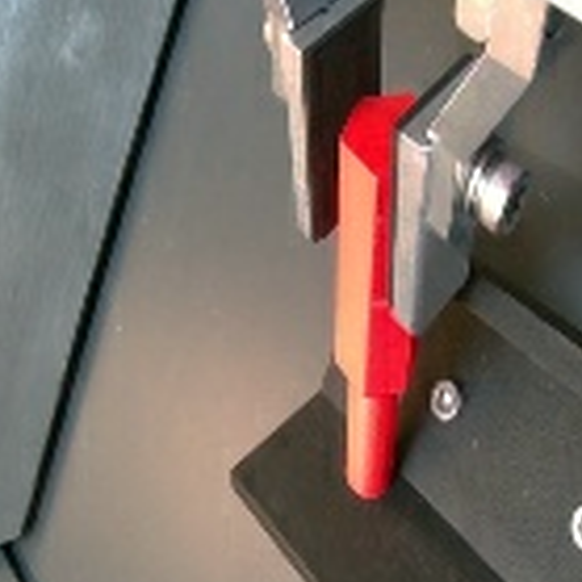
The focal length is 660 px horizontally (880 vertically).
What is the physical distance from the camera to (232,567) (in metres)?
0.262

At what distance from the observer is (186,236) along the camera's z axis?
0.992 ft

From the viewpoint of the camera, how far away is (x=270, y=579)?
0.815 feet

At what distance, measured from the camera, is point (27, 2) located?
0.316 meters

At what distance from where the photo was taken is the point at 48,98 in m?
0.322

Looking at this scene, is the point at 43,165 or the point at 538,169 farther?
the point at 43,165

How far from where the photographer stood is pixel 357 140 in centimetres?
13.8

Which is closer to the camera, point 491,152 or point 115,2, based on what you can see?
point 491,152

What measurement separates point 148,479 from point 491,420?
174 millimetres

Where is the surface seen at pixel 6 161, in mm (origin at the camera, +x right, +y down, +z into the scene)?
(-135, -45, 327)

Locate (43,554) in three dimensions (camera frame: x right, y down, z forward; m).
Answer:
(-0.134, 0.108, 0.355)

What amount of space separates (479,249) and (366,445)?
60mm

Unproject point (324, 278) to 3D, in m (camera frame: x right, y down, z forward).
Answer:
(0.013, -0.003, 0.246)

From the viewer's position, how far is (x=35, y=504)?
0.365m

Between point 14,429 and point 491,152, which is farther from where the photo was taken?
point 14,429

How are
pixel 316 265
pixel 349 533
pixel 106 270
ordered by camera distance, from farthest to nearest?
pixel 106 270 > pixel 316 265 > pixel 349 533

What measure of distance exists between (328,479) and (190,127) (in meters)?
0.152

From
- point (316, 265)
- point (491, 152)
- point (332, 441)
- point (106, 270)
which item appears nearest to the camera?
point (491, 152)

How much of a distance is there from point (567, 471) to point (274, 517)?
0.088 m

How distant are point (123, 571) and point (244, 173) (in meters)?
0.152

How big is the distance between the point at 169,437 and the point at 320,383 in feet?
0.289

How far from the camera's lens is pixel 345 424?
223 mm

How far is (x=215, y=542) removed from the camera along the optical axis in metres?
0.270
